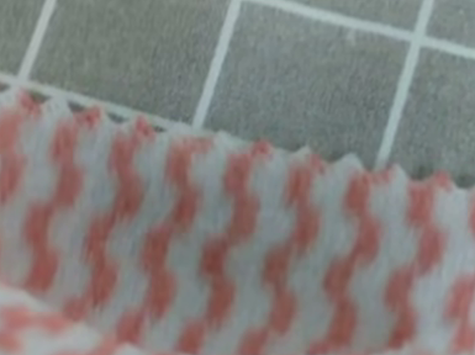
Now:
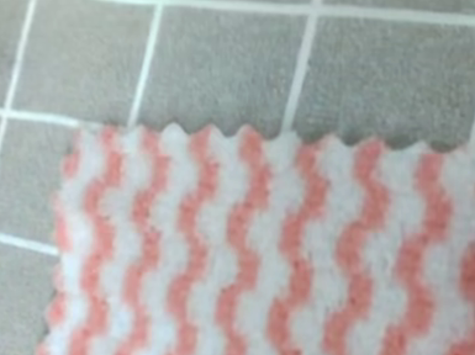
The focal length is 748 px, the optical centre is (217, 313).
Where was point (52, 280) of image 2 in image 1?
out of view
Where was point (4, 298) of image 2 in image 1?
out of view
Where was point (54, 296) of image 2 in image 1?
out of view
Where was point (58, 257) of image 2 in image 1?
out of view
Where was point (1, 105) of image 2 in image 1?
out of view
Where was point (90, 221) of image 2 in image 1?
out of view
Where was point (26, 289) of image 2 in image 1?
out of view
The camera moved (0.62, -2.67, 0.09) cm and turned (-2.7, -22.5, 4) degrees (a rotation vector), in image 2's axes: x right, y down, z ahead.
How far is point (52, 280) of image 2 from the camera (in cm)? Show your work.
Match in image 1: out of view, so can't triangulate
Estimated depth: about 22.7 cm
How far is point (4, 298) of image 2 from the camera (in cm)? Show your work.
Match in image 1: out of view, so can't triangulate
Estimated depth: about 23.4 cm
